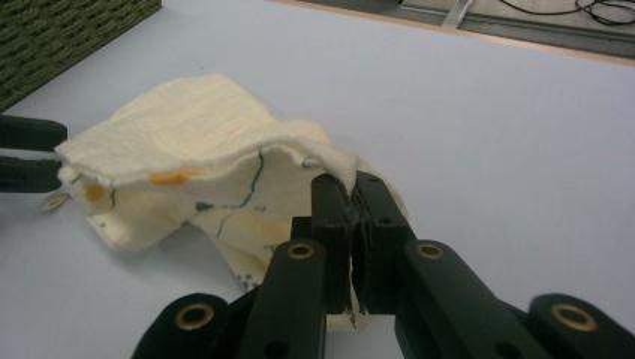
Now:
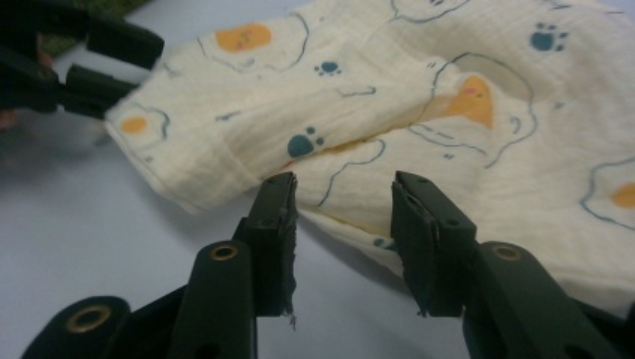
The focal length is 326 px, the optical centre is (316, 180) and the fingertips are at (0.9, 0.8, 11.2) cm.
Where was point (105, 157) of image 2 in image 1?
[53, 223]
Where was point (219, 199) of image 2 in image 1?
[154, 241]
